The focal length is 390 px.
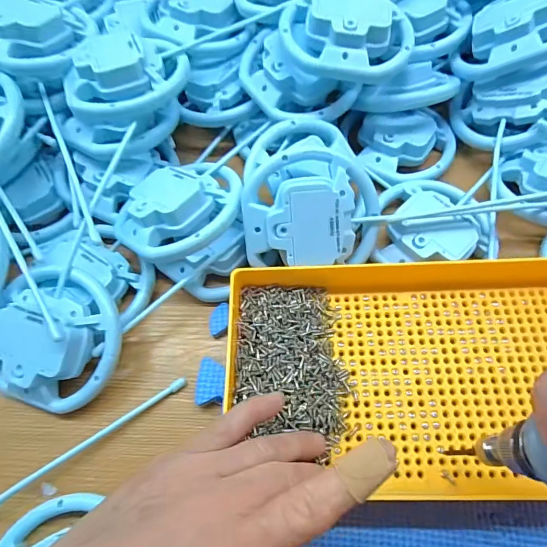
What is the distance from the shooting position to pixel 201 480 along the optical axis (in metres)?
0.170

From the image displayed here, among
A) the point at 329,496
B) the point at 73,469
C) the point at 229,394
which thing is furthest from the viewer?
the point at 73,469

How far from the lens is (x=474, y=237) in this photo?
29.6 cm

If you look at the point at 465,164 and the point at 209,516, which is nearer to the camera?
the point at 209,516

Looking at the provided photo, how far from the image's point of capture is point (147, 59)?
320mm

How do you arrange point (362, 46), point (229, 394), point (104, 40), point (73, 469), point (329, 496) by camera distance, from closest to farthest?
1. point (329, 496)
2. point (229, 394)
3. point (73, 469)
4. point (362, 46)
5. point (104, 40)

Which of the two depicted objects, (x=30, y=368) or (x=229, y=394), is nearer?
(x=229, y=394)

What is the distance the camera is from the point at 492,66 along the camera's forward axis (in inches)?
12.94

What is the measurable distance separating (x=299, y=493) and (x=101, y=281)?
0.700ft

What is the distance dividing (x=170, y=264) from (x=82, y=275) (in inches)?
2.51

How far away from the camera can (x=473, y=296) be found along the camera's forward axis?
0.285m

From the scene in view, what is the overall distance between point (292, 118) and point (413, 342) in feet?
0.669

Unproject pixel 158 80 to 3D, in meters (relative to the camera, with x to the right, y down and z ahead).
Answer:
(-0.089, -0.149, 0.317)

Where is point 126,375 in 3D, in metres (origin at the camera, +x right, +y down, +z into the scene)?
(-0.112, 0.079, 0.298)

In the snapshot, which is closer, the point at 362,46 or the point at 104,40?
the point at 362,46

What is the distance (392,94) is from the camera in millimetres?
341

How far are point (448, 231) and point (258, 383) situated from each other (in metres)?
0.181

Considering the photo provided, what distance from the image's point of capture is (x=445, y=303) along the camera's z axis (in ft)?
0.931

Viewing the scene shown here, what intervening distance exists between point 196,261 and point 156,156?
0.409 feet

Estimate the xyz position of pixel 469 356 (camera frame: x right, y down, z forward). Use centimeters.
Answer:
(13.4, 5.7, 26.2)

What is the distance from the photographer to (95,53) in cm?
32.8

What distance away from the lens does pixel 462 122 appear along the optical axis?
0.365m

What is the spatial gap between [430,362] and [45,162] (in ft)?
1.201
